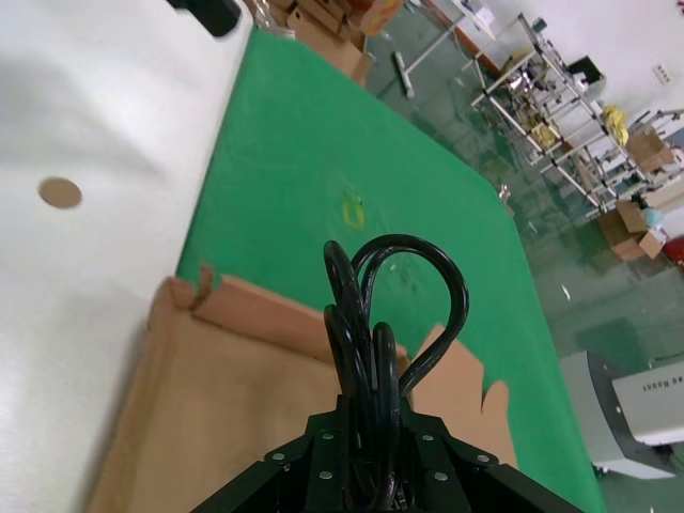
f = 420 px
Q1. Seen from the camera, which is farther off, the empty box near [214, 397] or pixel [650, 48]?
A1. Pixel [650, 48]

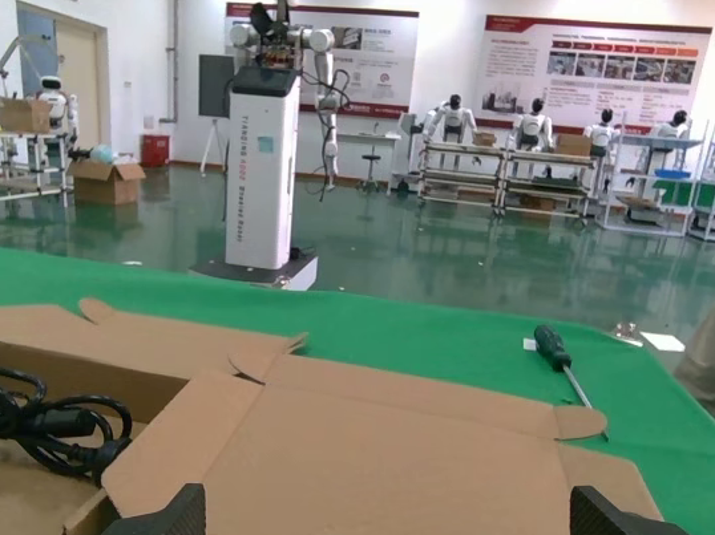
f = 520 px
Q2. Seen from the camera, which is farther off, the pale door near [77, 68] or pixel [56, 456]?
A2. The pale door near [77, 68]

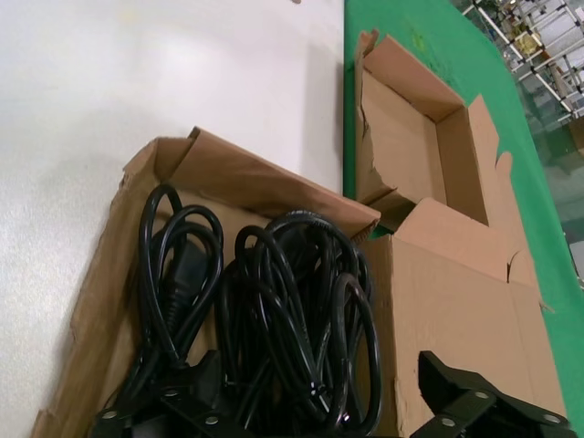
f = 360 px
Q3. Seen from the camera, which is farther off, pixel [506, 124] or pixel [526, 222]?
A3. Pixel [506, 124]

